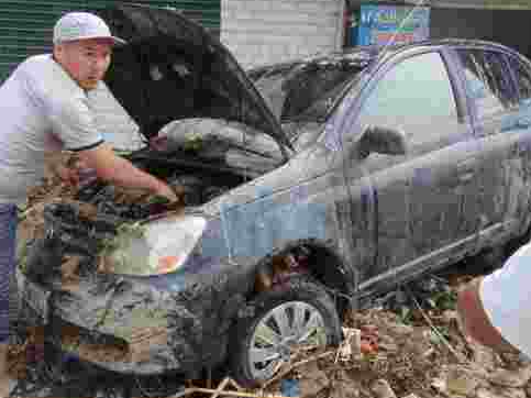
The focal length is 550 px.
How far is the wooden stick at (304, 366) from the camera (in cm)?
258.4
